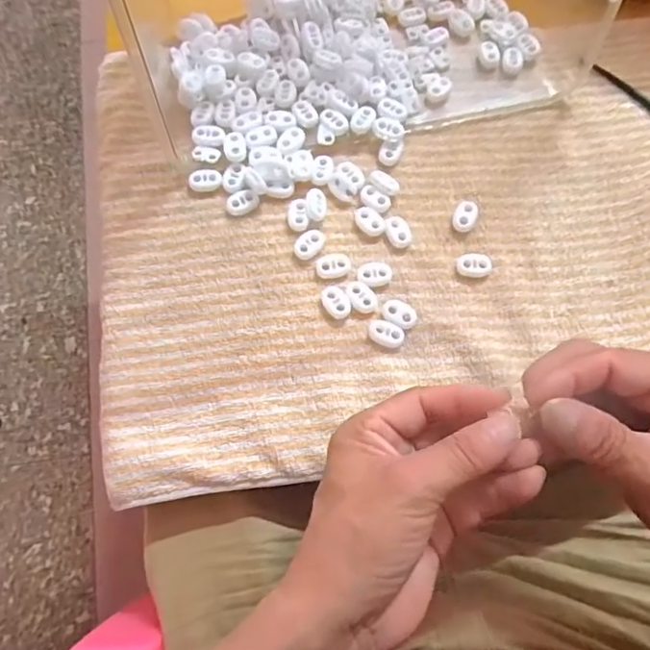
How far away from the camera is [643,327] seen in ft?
1.14

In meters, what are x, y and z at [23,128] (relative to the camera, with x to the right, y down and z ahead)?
(-0.549, -0.358, 0.979)

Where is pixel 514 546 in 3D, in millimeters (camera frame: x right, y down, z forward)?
(137, 159, 387)

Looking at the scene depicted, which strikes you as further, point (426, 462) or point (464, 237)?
point (464, 237)

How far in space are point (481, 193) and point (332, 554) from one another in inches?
10.28

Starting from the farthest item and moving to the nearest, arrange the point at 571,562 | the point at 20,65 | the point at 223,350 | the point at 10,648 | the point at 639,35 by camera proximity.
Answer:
the point at 20,65
the point at 10,648
the point at 639,35
the point at 571,562
the point at 223,350

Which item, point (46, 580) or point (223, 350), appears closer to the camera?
point (223, 350)

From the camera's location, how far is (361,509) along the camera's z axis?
230mm

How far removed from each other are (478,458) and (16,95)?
1.11m

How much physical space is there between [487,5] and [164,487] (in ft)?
1.38

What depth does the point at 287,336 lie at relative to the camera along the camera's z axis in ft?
1.11

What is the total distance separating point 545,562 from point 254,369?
0.24 meters

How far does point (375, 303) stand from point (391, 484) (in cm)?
13.8

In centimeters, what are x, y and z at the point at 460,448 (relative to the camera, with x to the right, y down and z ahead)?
(6.0, 5.5, 24.0)

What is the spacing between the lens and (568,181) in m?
0.38

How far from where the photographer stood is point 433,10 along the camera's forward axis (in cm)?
41.7

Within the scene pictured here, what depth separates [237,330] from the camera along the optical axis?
33.9cm

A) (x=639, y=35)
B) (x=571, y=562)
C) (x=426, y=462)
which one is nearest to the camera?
(x=426, y=462)

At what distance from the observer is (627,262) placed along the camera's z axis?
357mm

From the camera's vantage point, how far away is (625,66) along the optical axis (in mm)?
408

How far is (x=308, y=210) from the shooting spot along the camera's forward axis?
1.177ft

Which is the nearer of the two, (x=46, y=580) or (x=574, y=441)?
(x=574, y=441)

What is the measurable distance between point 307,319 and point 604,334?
191 millimetres
